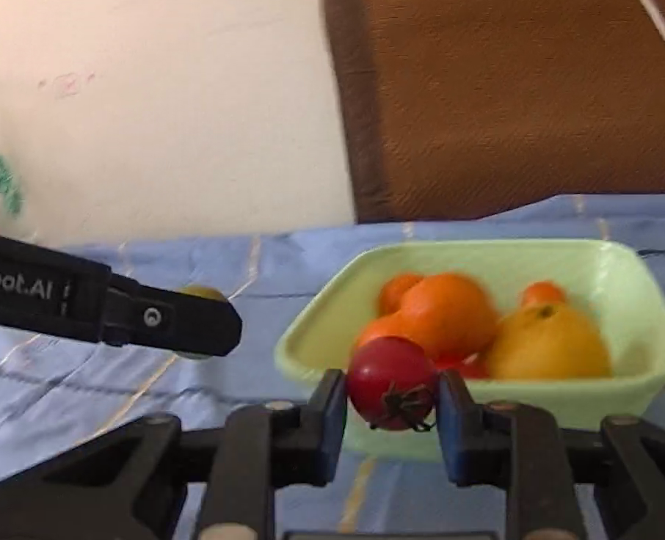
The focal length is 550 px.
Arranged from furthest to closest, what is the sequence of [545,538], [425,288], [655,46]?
[655,46], [425,288], [545,538]

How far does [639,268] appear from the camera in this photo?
25.9cm

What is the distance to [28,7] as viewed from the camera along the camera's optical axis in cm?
51.8

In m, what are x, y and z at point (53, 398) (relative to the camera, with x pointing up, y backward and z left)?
(-0.084, -0.318, 0.183)

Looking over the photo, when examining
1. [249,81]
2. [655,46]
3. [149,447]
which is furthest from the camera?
[249,81]

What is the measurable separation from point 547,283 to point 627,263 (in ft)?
0.177

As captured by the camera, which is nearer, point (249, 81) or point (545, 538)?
point (545, 538)

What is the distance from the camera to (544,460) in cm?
7.4

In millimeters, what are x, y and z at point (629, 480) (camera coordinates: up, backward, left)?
(-31, -67, -42)

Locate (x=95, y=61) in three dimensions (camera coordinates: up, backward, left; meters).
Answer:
(0.221, -0.524, 0.262)

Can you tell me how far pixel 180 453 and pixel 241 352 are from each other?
0.272 m

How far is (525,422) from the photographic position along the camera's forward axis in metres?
0.089

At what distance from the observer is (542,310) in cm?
21.7

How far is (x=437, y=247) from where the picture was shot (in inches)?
13.75

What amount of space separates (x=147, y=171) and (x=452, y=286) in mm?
436

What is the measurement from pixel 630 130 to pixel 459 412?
0.410 m

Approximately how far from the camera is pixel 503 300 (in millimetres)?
335

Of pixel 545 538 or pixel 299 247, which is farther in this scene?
pixel 299 247

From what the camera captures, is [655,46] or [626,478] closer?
[626,478]

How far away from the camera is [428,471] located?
22.1 cm

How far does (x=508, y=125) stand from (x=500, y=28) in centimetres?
8.3

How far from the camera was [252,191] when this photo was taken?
1.764 ft
